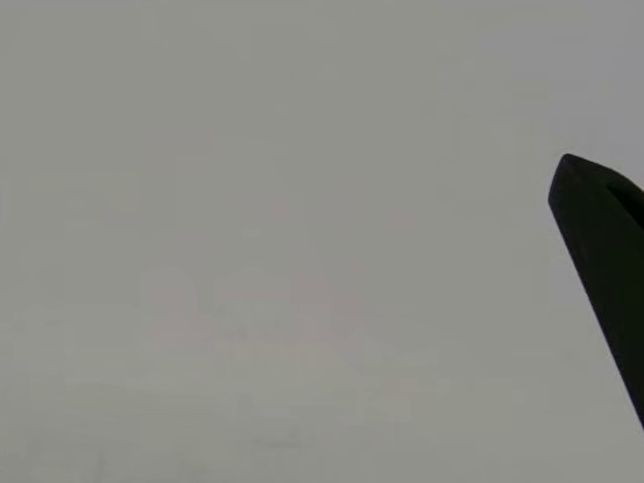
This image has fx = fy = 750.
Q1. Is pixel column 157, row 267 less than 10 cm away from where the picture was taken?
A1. No.

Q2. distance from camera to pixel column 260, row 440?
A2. 30.3 cm.

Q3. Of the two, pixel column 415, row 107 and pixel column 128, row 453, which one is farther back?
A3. Pixel column 415, row 107.

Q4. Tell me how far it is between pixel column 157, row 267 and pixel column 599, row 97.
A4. 22.3 cm.

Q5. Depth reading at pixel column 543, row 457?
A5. 31.5 cm.

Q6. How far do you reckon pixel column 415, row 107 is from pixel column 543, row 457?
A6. 16.1 cm.

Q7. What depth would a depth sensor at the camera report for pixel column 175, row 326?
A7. 31.3 cm.

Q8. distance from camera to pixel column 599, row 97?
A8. 37.2 cm.

